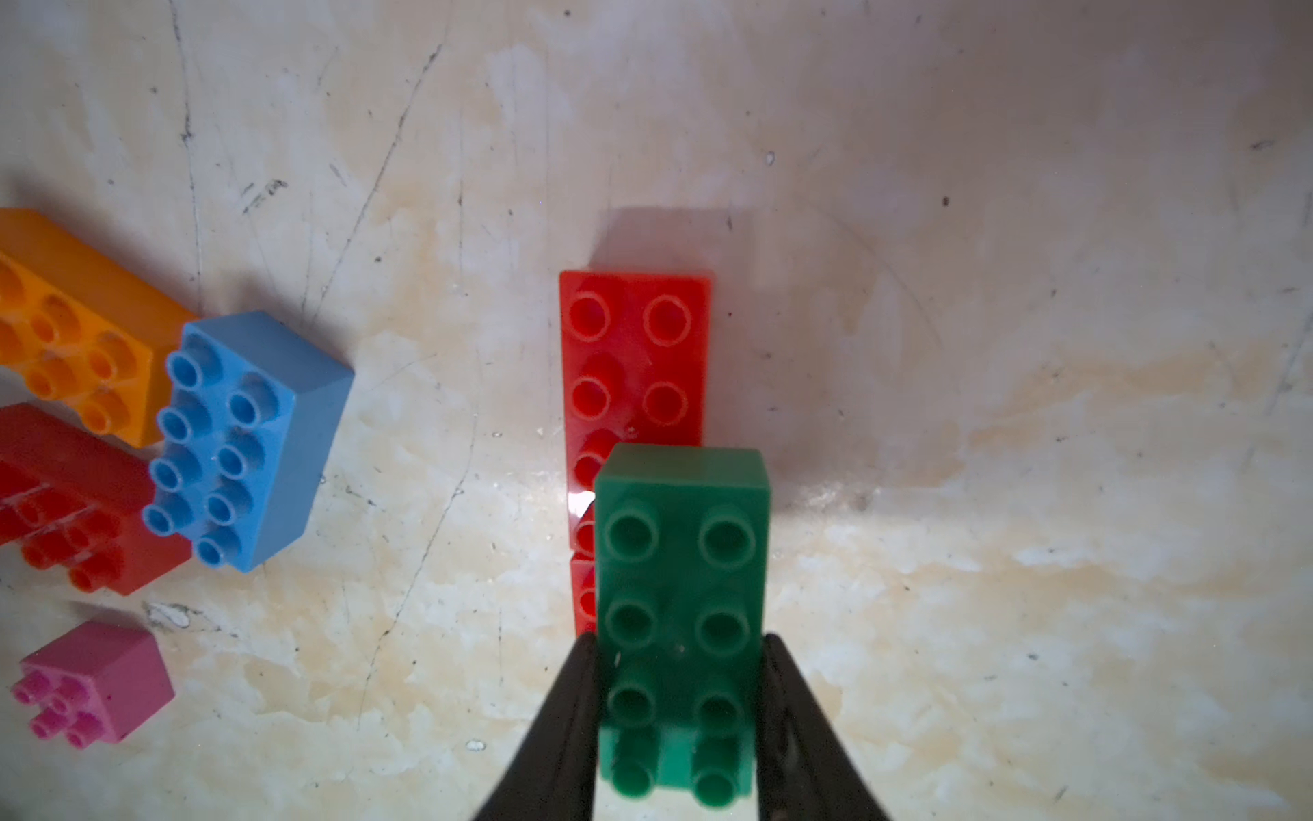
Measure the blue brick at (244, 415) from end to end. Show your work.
Actual span ≈ 6.7 cm
Endpoints: (199, 558), (275, 320)
Apparent span = sqrt((275 - 199)^2 + (558 - 320)^2) = 250 px
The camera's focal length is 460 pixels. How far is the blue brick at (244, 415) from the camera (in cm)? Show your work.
Depth = focal length * actual span / apparent span = 460 * 6.7 / 250 = 12.3 cm
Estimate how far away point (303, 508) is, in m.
0.15
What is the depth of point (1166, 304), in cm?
10.1
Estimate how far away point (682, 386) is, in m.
0.10
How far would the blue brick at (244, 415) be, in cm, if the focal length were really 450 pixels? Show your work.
Depth = focal length * actual span / apparent span = 450 * 6.7 / 250 = 12.1 cm
